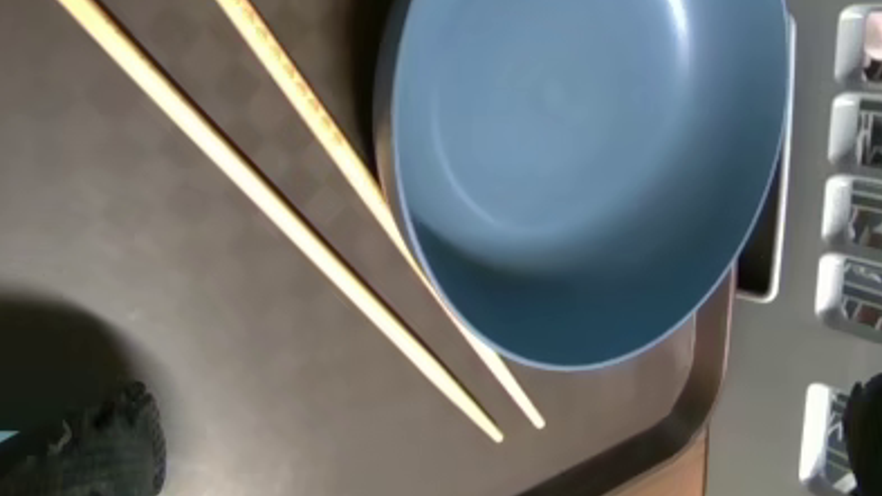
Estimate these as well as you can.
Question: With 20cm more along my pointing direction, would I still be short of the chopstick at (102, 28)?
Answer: no

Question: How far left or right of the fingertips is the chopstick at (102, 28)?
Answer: I'd say 0.110m to the left.

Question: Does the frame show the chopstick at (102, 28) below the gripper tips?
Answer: No.

